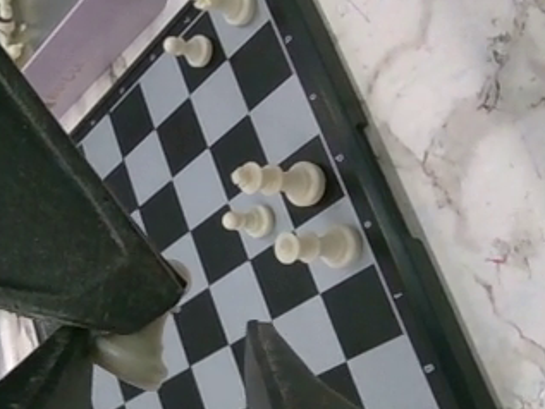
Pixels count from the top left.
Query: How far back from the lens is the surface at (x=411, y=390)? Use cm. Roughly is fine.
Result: 30
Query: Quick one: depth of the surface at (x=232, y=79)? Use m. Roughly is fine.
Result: 0.37
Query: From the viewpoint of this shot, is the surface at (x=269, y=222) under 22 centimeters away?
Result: no
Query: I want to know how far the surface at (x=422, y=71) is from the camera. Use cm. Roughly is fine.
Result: 32
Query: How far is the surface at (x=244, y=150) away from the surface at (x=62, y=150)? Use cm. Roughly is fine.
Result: 24
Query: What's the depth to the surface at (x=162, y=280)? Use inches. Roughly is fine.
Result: 5
